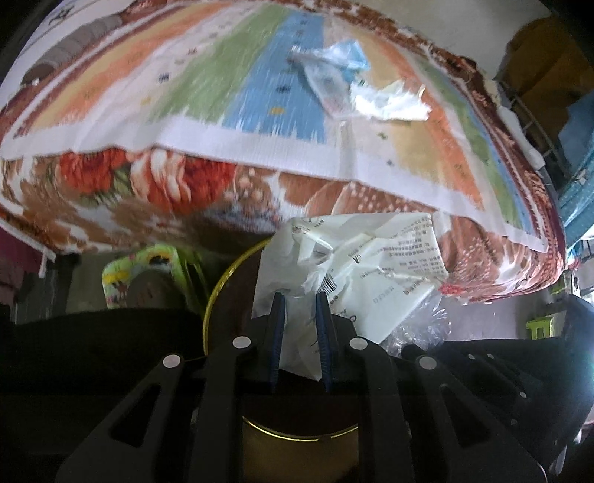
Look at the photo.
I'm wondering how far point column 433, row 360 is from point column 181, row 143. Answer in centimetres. Just about 25.4 cm.
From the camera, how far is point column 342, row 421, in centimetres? That's 20.1 cm.
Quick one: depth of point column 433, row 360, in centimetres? Close to 6.4 cm.
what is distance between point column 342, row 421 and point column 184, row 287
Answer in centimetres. About 40.5 cm.
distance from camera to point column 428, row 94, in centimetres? Its depth is about 43.3 cm.
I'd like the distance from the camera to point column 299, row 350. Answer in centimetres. Approximately 11.3 cm.
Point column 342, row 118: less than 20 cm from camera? Nope.
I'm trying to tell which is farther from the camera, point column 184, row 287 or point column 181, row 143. Point column 184, row 287 lies farther out.
